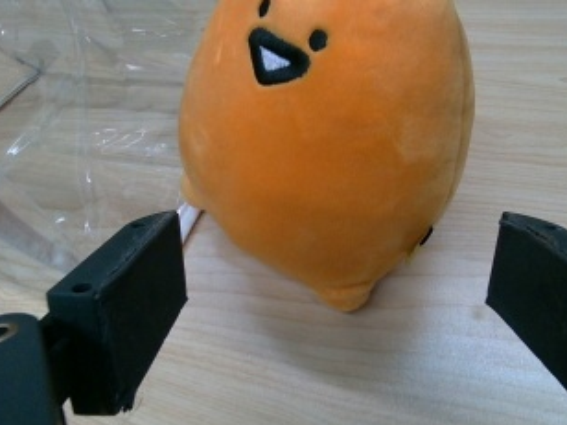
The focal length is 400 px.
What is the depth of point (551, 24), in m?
0.308
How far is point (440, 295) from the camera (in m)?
0.188
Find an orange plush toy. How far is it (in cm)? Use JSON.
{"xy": [330, 146], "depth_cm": 12.3}
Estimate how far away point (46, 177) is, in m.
0.284
